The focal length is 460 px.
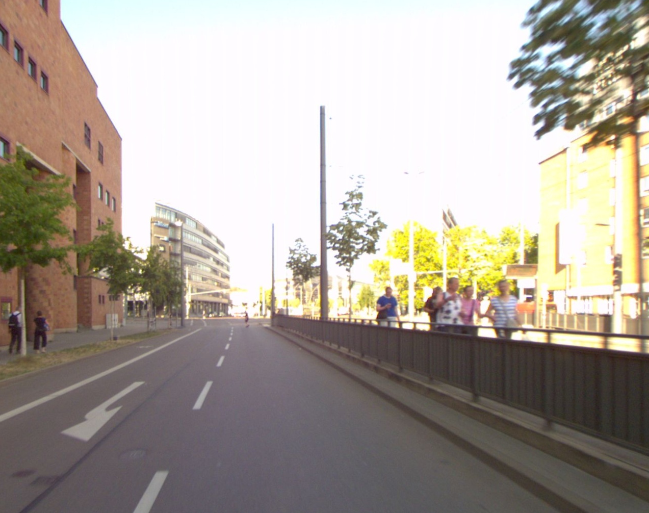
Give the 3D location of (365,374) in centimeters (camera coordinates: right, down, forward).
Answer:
(82, 268, 1051)

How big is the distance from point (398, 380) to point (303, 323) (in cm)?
1427

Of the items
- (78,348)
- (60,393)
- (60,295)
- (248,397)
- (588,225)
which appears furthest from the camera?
(588,225)

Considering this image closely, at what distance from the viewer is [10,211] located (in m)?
11.6

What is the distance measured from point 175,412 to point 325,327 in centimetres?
987

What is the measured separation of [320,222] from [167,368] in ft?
29.4

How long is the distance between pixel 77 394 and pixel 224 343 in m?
13.6

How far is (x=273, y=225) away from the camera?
44.5 metres

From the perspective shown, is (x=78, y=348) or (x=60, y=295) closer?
(x=78, y=348)

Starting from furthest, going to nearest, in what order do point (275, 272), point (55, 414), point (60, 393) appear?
1. point (275, 272)
2. point (60, 393)
3. point (55, 414)

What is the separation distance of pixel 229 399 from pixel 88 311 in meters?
32.1

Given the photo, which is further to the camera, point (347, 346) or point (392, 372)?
point (347, 346)

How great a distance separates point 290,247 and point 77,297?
54.9ft

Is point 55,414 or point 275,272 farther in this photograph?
point 275,272

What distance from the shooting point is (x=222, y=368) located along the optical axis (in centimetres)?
1298

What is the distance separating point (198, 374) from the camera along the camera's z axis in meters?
11.8

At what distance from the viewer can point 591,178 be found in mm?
54413

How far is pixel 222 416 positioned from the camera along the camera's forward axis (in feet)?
23.3

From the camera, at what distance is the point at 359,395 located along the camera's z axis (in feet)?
28.4

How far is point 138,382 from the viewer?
34.7 ft

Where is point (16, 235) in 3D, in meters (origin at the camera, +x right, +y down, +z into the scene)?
(-8.67, -0.65, 11.86)

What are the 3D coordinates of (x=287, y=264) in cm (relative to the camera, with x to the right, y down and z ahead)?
(-251, 55, 2855)

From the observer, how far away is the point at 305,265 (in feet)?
92.1
